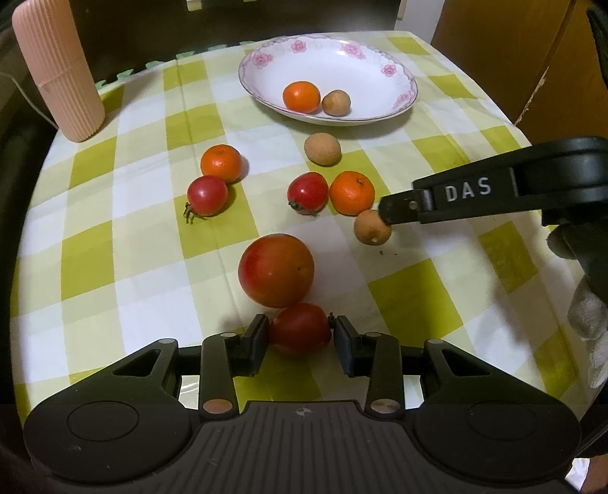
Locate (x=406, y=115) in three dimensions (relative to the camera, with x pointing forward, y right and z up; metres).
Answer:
(0.265, 0.112, 0.152)

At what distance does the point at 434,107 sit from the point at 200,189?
0.908 feet

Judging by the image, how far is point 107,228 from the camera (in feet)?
0.615

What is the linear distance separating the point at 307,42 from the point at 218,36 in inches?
5.25

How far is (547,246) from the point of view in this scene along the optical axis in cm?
21.0

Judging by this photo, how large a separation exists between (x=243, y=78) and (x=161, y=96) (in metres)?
0.112

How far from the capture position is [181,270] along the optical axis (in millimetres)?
180

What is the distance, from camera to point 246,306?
0.174 metres

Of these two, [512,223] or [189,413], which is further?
[512,223]

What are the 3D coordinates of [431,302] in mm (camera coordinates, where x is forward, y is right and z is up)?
(184, 90, -32)

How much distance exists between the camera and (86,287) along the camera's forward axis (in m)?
0.166

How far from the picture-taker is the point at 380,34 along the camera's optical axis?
340 mm

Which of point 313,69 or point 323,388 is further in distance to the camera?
point 313,69

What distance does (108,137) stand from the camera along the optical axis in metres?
0.230

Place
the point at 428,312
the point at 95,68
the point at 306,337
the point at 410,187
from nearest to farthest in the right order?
the point at 306,337 < the point at 428,312 < the point at 410,187 < the point at 95,68

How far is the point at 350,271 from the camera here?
0.191 m

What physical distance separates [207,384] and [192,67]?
36.9cm
